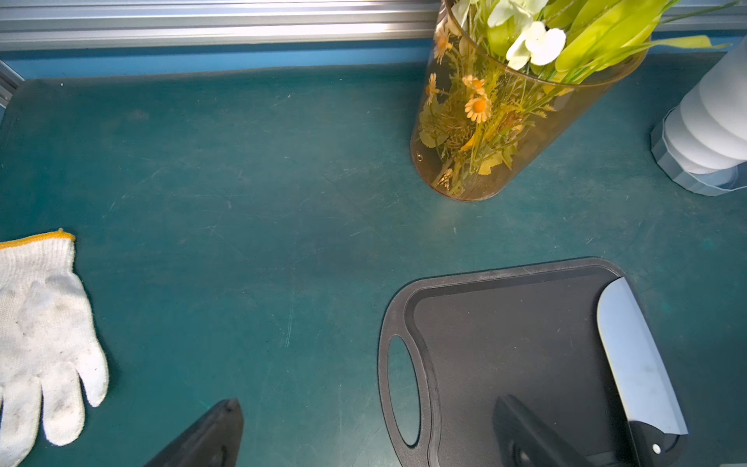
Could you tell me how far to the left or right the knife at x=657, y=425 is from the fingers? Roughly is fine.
30 centimeters to the right
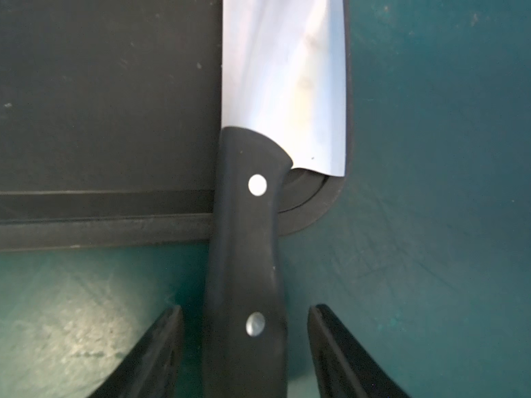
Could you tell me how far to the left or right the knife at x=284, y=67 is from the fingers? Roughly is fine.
2 centimeters to the right
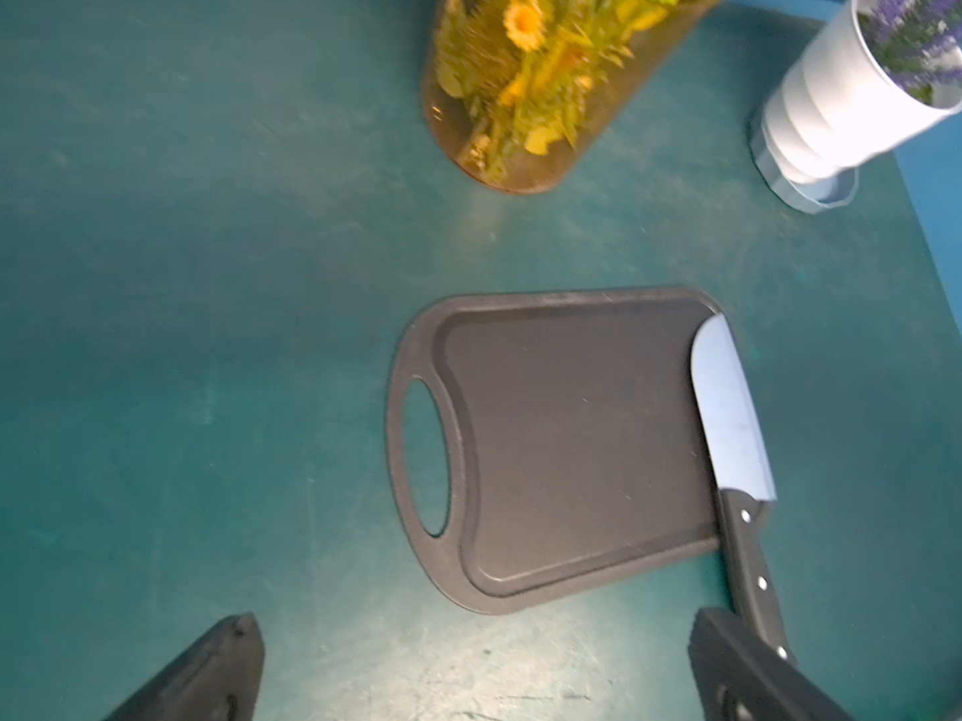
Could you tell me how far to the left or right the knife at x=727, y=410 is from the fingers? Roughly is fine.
21 centimeters to the right
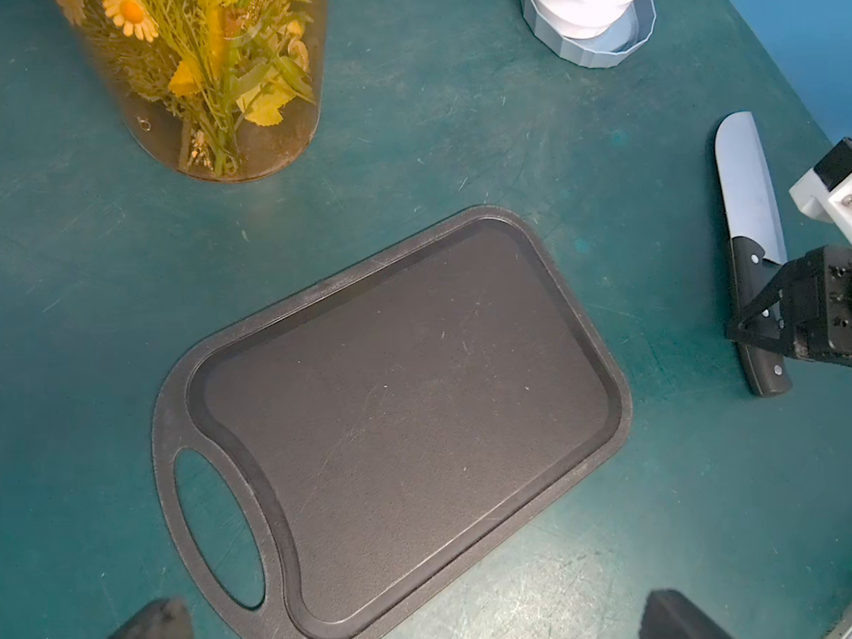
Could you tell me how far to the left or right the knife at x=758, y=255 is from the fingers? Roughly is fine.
29 centimeters to the right
